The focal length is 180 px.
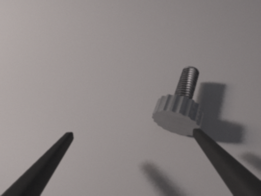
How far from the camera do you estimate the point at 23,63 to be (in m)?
0.242

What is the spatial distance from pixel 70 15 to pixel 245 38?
0.831 feet

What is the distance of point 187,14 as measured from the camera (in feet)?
0.815

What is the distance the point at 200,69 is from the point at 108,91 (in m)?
0.102

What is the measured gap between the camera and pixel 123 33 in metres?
0.245

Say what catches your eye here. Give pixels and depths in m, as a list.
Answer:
- bolt [180,107]: 0.128 m

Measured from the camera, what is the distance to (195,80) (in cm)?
15.7

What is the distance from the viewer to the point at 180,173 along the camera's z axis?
139 millimetres

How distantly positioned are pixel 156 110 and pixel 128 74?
78mm

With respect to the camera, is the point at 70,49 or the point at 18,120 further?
the point at 70,49

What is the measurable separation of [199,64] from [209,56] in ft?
0.055

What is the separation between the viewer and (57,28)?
0.276 metres

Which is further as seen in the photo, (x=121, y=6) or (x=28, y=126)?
(x=121, y=6)

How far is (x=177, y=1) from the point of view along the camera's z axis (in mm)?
269

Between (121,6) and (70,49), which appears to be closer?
(70,49)

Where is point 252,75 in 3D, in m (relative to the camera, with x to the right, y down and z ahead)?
(0.122, -0.022, 0.178)

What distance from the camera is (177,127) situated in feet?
0.480

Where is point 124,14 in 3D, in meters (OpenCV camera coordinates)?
(-0.010, -0.125, 0.270)
